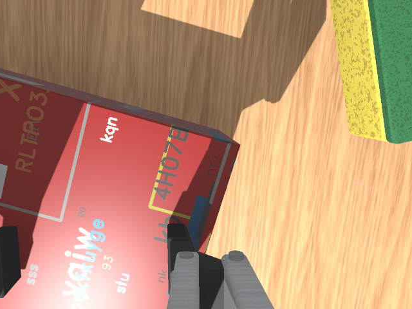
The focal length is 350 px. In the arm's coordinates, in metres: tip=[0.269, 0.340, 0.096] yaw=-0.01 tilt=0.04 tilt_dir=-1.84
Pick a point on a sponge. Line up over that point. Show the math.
Sponge: pixel (387, 67)
Where the gripper would land: (94, 248)
Gap right in the image ≈ 0.126 m
Gap up in the image ≈ 0.073 m
Image right, in the arm's axes = (cos(yaw), sin(yaw)) = (cos(-0.01), sin(-0.01)) = (1.000, -0.010)
Image up, in the arm's axes = (-sin(yaw), cos(yaw)) = (0.010, 1.000)
Move = gap right × image right + gap up × image up = 0.126 × (1.000, -0.010) + 0.073 × (0.010, 1.000) = (0.127, 0.072) m
Target = tip + move = (0.269, 0.340) + (0.127, 0.072) = (0.396, 0.412) m
Distance to move = √(0.127² + 0.072²) = 0.146 m
Lined up already (within 0.02 m)? 0.146 ≥ 0.02, so no
